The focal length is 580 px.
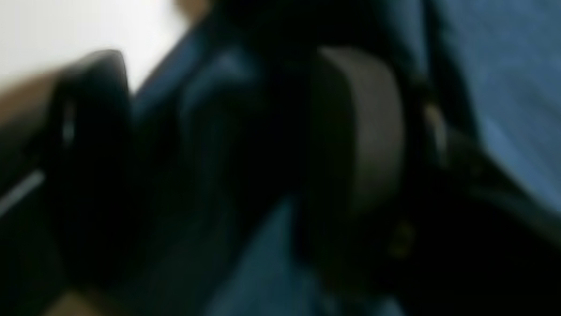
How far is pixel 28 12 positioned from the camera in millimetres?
110

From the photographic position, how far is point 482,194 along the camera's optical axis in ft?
0.258

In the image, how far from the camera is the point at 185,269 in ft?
0.391

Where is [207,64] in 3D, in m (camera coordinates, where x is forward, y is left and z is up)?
(0.121, 0.016, 0.020)

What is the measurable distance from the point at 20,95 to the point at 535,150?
14.0 cm

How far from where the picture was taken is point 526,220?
2.84 inches

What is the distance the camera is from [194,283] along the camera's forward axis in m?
0.120

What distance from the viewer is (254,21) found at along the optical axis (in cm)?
12.4

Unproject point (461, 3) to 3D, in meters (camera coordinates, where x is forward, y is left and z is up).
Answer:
(0.158, -0.048, 0.041)

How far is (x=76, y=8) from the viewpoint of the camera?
114 millimetres

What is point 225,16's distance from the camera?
126 mm

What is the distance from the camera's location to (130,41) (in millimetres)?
120

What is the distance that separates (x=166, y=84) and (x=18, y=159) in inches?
1.72

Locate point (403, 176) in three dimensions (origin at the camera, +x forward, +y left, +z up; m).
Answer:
(0.088, -0.018, -0.002)
